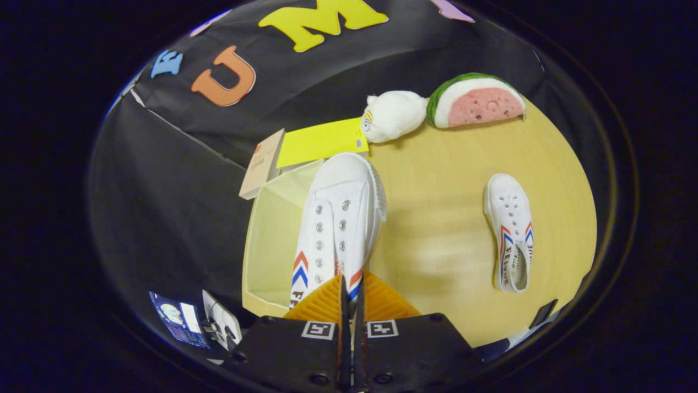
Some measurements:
Euclidean the open pale-yellow storage box @ <271, 235>–the watermelon-slice plush @ <475, 100>: 0.59 m
estimated 3D distance, the white plush toy @ <393, 114> to the yellow table @ <447, 219>: 0.29 m
depth of the yellow table @ <447, 219>: 0.30 m
the white canvas shoe @ <339, 219> vs the open pale-yellow storage box @ <271, 235> closest: The white canvas shoe
